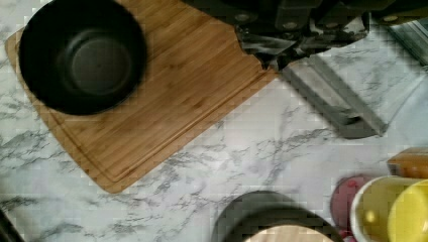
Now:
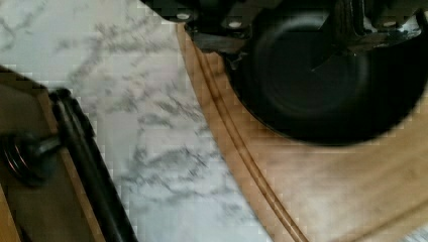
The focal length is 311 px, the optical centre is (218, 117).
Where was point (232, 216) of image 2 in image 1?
[65, 167]
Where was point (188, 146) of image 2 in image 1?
[31, 129]
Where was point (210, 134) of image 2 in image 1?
[44, 118]
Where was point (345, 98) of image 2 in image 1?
[122, 80]
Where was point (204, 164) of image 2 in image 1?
[43, 139]
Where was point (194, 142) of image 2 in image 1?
[34, 125]
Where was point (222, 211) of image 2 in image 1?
[59, 166]
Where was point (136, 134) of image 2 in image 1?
out of view
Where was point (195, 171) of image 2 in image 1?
[38, 145]
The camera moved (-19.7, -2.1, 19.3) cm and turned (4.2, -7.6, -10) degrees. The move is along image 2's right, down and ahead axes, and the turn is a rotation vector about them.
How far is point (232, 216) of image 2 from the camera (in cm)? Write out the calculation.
In image 1: (65, 167)
Lens distortion: small
Without the rotation = (65, 167) rotated by (-4.2, 7.6, 10) degrees = (104, 164)
Disparity in x = 104 - 232 = -128 px
Pixels from centre = 104 - 218 = -114 px
Depth = (focal length × move right - pixels from centre × move ahead) / disparity = (311 × (-19.7) - (-114) × 19.3) / (-128) = (-6126.7 - (-2200.2)) / (-128) = -3926.5 / (-128) = 30.7 cm
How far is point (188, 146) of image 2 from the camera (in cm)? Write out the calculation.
In image 1: (31, 129)
Lens distortion: small
Without the rotation = (31, 129) rotated by (-4.2, 7.6, 10) degrees = (82, 123)
Disparity in x = 82 - 188 = -106 px
Pixels from centre = 82 - 218 = -136 px
Depth = (focal length × move right - pixels from centre × move ahead) / disparity = (311 × (-19.7) - (-136) × 19.3) / (-106) = (-6126.7 - (-2624.8)) / (-106) = -3501.9 / (-106) = 33.0 cm
